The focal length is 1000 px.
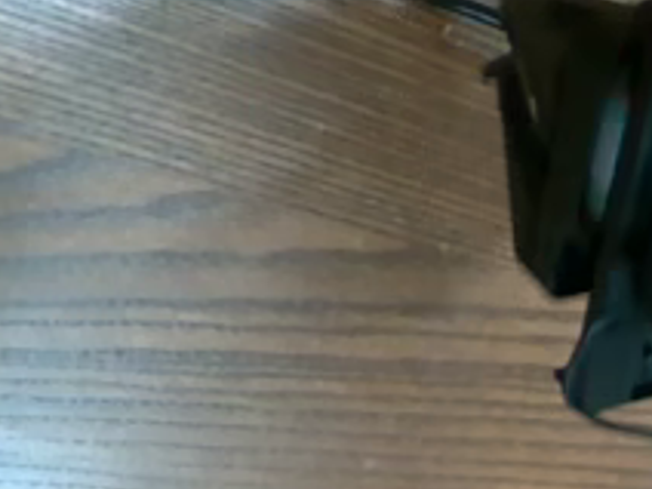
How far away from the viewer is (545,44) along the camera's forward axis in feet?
0.788

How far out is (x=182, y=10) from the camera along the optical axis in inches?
11.63

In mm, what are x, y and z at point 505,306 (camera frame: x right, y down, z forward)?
(63, 22, 367)

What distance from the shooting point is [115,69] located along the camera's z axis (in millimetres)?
293

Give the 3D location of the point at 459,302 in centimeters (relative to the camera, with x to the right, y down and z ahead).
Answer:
(4.6, 2.1, 35.9)

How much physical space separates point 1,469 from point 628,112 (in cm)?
22.0

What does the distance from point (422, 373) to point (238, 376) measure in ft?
0.228

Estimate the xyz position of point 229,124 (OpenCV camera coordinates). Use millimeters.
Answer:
(-31, -37, 310)

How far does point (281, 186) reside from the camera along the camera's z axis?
322mm

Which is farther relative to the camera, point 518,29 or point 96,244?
point 96,244

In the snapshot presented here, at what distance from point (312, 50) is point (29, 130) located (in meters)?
0.090

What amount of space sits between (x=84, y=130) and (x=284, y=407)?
11.9cm

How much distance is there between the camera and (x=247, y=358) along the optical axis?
335mm

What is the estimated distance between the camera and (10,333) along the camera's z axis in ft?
0.993

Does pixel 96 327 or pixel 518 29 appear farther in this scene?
pixel 96 327

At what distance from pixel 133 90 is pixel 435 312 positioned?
132 millimetres

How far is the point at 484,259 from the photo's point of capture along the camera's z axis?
35.8 centimetres

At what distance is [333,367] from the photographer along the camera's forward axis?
0.348 m

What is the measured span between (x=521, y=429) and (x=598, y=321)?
0.165 m

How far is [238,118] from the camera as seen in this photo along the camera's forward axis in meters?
0.311
